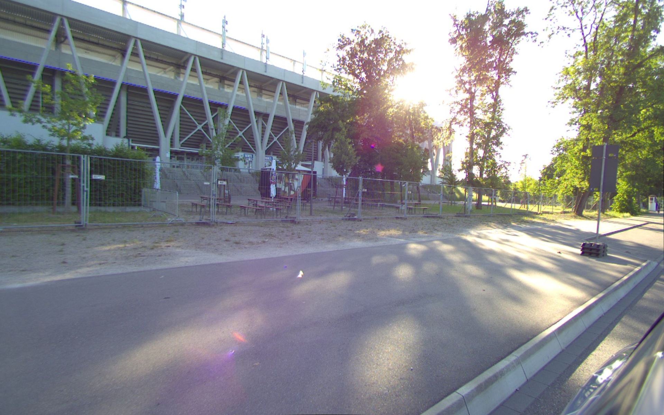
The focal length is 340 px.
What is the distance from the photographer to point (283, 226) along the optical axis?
1219 centimetres

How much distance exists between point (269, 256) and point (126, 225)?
20.4 ft

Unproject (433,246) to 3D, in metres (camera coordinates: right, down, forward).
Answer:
(2.87, 1.12, 9.26)

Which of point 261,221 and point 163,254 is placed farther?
point 261,221

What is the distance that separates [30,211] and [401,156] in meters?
28.6

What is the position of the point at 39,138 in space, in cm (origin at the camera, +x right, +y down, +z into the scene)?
(-1129, -243, 1344)

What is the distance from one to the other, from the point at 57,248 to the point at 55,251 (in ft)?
0.92

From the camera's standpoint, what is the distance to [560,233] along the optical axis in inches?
569

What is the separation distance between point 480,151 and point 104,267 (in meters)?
31.5

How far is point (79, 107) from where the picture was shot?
11712 millimetres

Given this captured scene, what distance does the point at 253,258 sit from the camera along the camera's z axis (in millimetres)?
6770

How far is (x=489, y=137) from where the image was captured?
34.2 meters

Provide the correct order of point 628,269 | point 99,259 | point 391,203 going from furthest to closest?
point 391,203 → point 628,269 → point 99,259

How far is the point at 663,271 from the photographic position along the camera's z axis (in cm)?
817

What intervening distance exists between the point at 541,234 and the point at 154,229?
1407 centimetres

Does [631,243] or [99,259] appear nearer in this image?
[99,259]

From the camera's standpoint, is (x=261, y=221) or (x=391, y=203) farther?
(x=391, y=203)

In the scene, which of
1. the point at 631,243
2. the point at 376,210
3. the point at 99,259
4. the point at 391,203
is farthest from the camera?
the point at 391,203

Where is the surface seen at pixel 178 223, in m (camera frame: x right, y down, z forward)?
(-5.03, 0.65, 11.60)

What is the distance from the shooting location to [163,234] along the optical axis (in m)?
8.99

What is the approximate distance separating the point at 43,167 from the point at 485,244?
640 inches

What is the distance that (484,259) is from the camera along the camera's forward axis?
25.3ft

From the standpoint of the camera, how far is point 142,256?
6.39 metres
